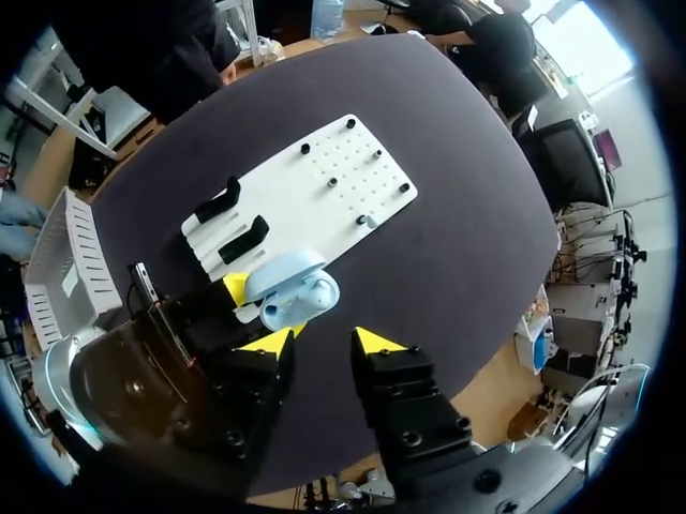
I want to know how far the case at column 295, row 292 is from the camera. (in millimetres) Return JSON.
=> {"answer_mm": 130}
Tell me how far into the scene point column 390, row 214 sits, measured from the camera. (in millimetres) Return JSON.
=> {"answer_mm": 294}
Of point column 223, row 383 and point column 399, row 328, which is a longer way from the camera? Return JSON.
=> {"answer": "point column 399, row 328"}
